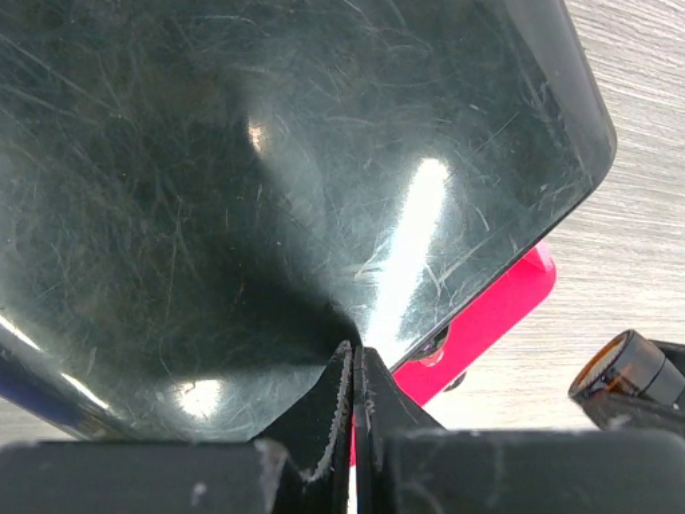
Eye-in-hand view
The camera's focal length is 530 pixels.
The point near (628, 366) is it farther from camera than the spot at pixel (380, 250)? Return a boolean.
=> true
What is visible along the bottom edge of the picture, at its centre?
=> Dark gripper jaws
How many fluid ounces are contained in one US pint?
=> One US pint contains 16 US fluid ounces.
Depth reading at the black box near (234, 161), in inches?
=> roughly 4.4in
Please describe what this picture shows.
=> A dark gripper is positioned at the edge of a scratched, glossy black object with rounded corners, with a bright pinkish-red item partly visible beside it on a light wood-grain surface.
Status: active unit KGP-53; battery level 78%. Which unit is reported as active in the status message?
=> KGP-53
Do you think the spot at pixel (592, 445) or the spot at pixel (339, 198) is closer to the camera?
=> the spot at pixel (592, 445)
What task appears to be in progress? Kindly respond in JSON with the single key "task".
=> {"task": "using the gripper to reach for or handle the glossy black object"}
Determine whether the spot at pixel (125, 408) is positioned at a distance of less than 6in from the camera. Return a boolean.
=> true
